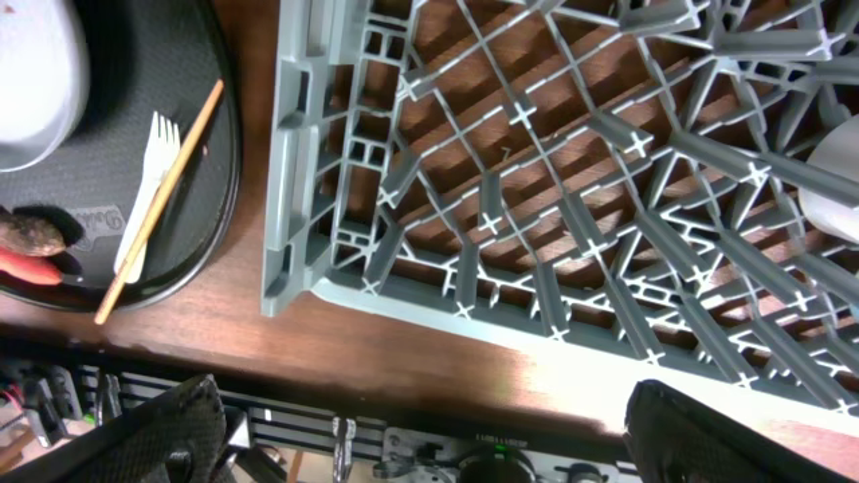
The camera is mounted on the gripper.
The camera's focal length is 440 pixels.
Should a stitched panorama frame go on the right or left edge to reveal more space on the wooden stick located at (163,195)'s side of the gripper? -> Left.
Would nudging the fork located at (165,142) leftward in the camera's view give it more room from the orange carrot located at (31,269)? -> No.
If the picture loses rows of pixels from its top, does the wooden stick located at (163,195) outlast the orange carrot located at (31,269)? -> No.
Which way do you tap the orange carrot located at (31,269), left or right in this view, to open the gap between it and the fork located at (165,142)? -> Left.
